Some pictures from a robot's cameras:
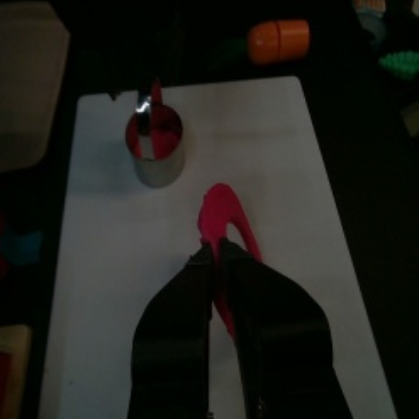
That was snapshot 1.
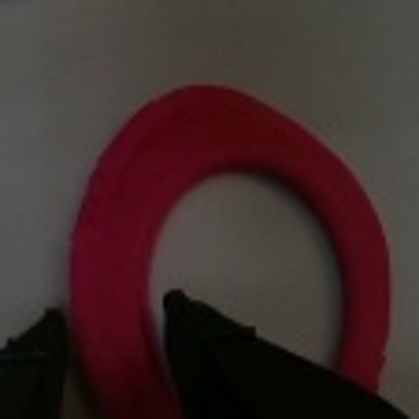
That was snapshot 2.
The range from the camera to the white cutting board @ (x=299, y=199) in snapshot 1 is 28.3 cm.
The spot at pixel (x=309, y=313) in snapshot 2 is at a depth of 17.0 cm.
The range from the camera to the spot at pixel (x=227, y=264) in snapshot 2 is 17.0 cm.
